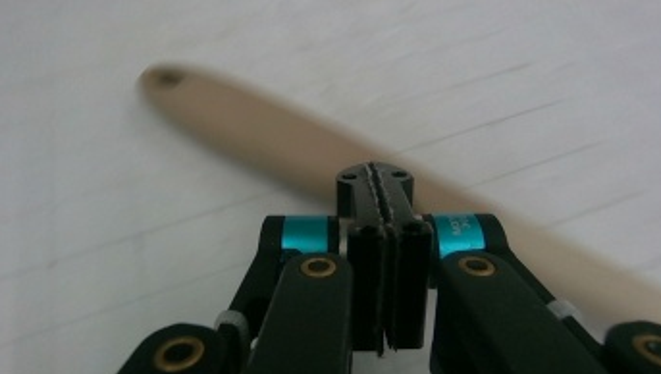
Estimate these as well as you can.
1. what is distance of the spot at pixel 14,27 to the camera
~17.5cm.
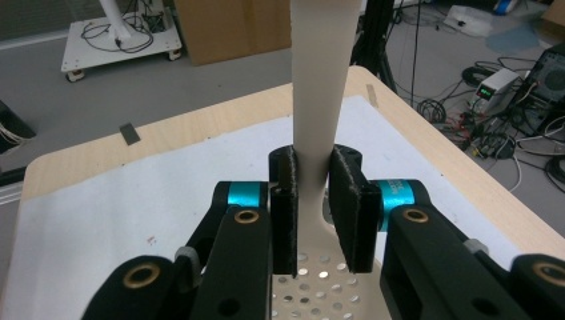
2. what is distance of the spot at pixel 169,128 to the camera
~47.4cm.
